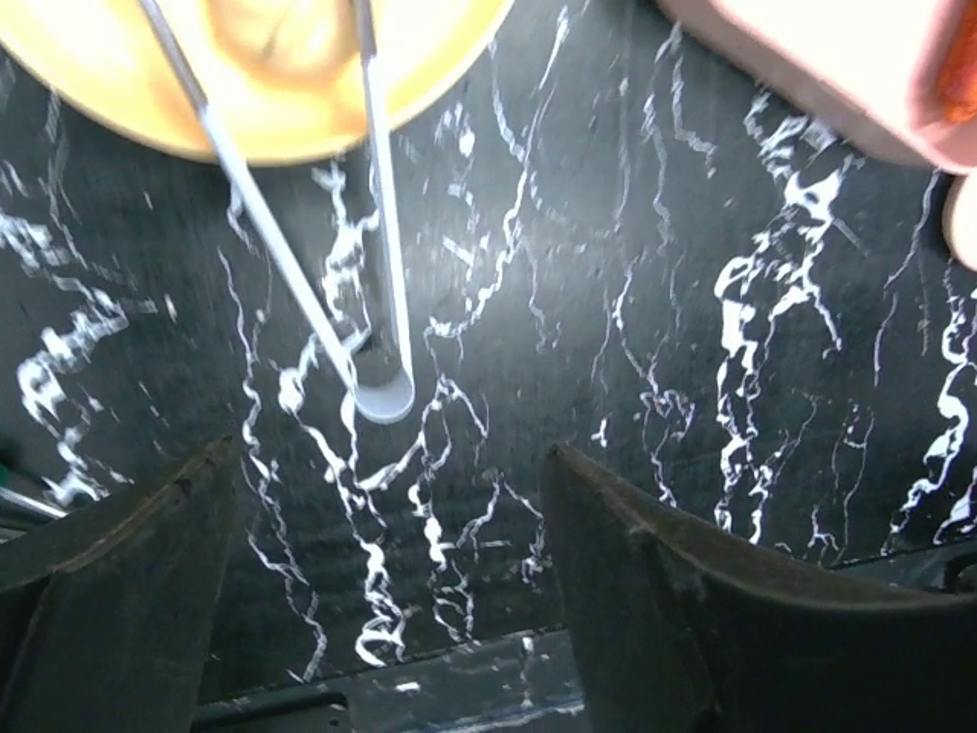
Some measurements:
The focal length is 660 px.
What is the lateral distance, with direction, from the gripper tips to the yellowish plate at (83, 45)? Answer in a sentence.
Taken left-right from the claw, the yellowish plate at (83, 45) is located 10.2 cm to the left.
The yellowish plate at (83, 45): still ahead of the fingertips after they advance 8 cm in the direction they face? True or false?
True.
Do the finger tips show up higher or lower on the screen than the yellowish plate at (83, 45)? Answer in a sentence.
In the photo, the finger tips appear lower than the yellowish plate at (83, 45).
